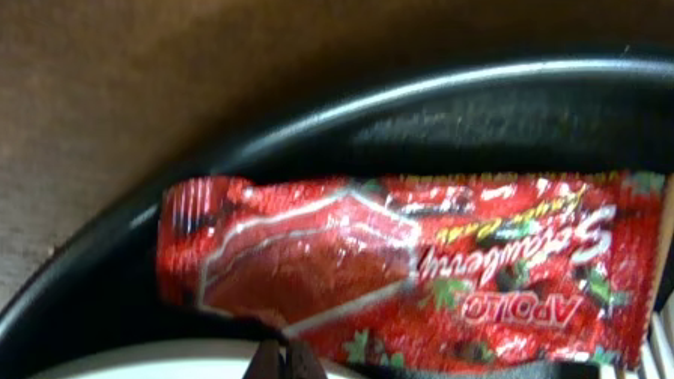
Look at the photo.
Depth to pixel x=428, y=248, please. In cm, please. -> approximately 13.0cm
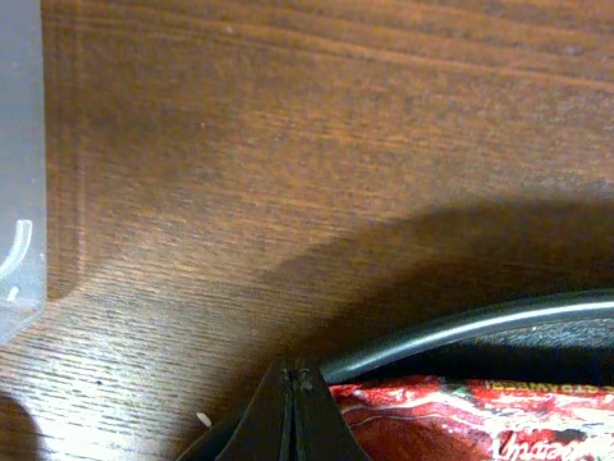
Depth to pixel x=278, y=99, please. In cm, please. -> approximately 12.7cm
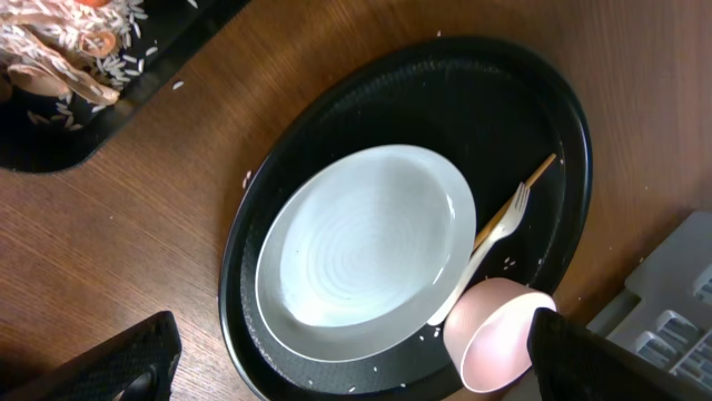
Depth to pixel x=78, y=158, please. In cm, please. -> approximately 16.1cm
